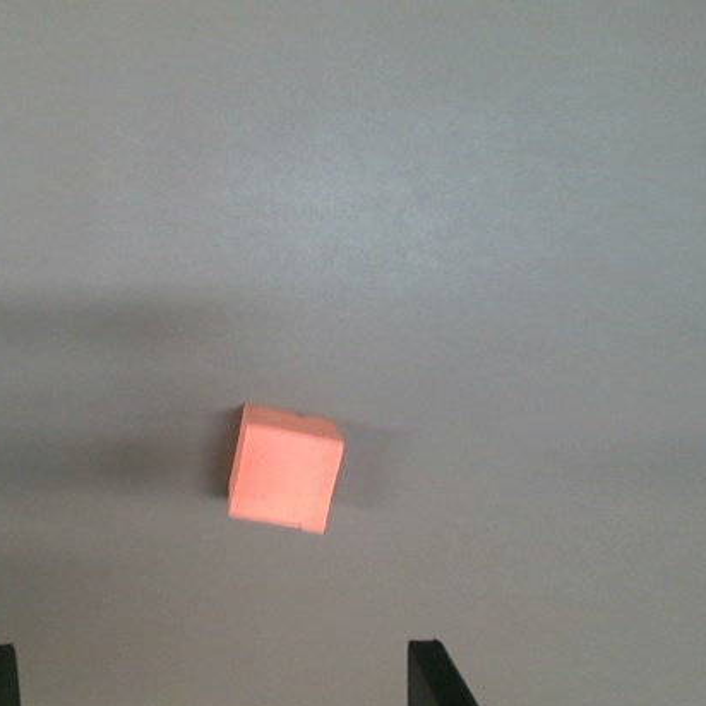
(1) Can you tell me the distance from the gripper's fingers to the matte orange foam cube seen at (290, 453)? Tell me briefly.
Solution: My estimate: 24.4 cm.
